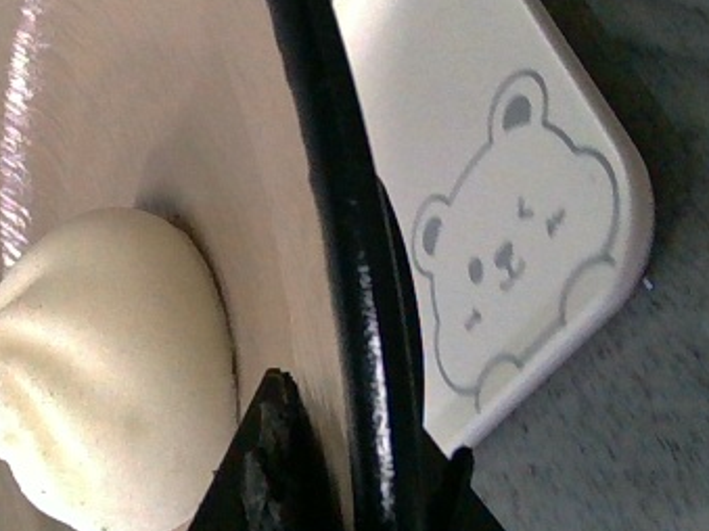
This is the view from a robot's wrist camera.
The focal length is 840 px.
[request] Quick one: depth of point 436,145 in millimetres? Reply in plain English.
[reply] 356 mm, roughly.
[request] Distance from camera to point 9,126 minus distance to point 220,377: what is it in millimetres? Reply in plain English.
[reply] By about 71 mm.
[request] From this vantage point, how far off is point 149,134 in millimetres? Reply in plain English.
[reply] Around 160 mm.
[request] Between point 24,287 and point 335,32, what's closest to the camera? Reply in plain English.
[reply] The closer one is point 335,32.
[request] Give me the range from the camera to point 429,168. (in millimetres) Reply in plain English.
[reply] Roughly 360 mm.
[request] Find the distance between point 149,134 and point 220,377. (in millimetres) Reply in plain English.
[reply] The distance is about 52 mm.
